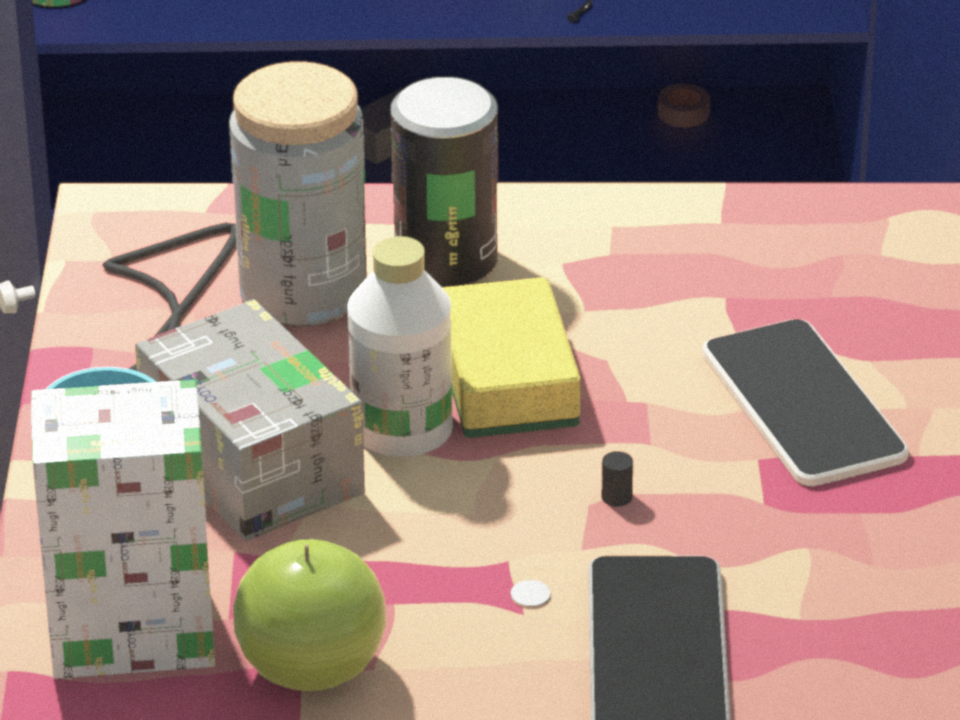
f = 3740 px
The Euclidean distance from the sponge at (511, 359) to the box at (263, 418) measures 0.18m.
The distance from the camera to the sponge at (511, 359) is 2.25m.
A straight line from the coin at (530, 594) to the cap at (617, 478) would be 0.10m long.
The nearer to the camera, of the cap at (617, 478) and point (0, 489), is the cap at (617, 478).
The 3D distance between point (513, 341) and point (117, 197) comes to 0.34m.
